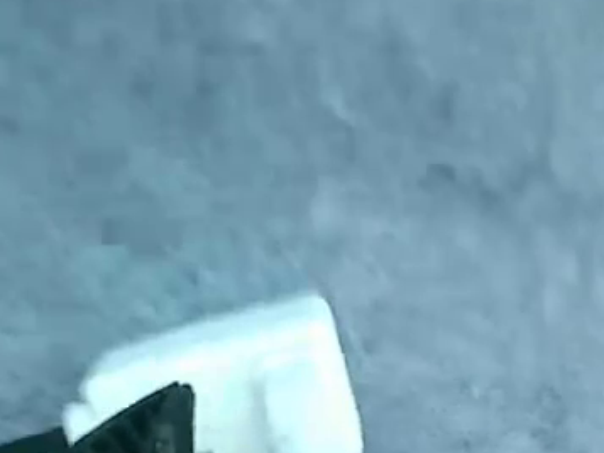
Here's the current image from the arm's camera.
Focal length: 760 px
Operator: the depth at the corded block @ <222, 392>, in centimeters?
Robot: 13.7
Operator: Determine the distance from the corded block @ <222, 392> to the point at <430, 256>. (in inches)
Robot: 1.8
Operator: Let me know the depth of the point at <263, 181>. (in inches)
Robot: 5.3
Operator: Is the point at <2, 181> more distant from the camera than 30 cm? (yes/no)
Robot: No.
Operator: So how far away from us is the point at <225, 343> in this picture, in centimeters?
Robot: 13.7
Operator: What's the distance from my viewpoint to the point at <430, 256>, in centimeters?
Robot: 14.0
